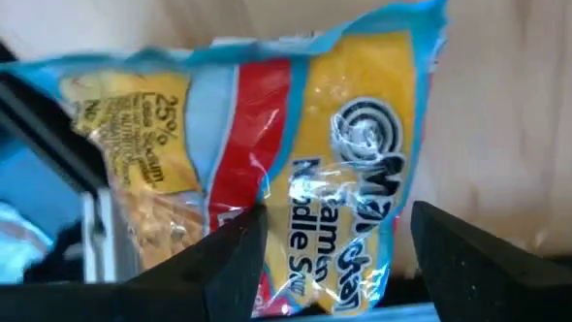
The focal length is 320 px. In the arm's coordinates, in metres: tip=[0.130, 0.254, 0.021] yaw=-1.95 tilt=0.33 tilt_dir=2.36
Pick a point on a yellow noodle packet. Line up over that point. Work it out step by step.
Yellow noodle packet: pixel (290, 174)
Where the gripper would land: (340, 218)
Offset right in the image ≈ -0.015 m
Offset up in the image ≈ 0.025 m
Image right, in the arm's axes = (cos(yaw), sin(yaw)) = (cos(-1.95), sin(-1.95)) = (-0.370, -0.929)
Image up, in the arm's axes = (-sin(yaw), cos(yaw)) = (0.929, -0.370)
Move = offset right · image right + offset up · image up = -0.015 · (-0.370, -0.929) + 0.025 · (0.929, -0.370) = (0.029, 0.005) m
New position = tip + move = (0.130, 0.254) + (0.029, 0.005) = (0.159, 0.259) m
Distance to move = √(0.029² + 0.005²) = 0.029 m
Lined up already (within 0.02 m)? 0.029 ≥ 0.02, so no
